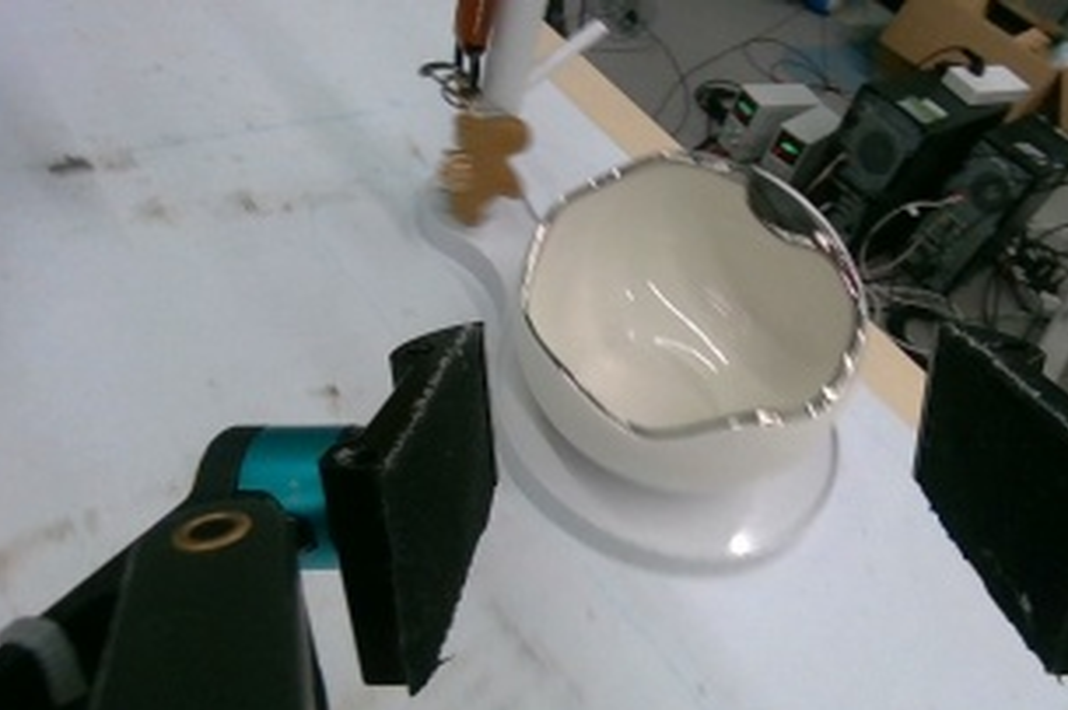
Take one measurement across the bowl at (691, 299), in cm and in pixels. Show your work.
Real span ≈ 13.2 cm
Opposite edges: (654, 484), (726, 163)
Span in pixels = √((726 − 654)² + (484 − 163)²) = 329 px
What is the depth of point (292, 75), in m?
0.430
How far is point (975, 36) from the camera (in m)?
2.264
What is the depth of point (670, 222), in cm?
32.5
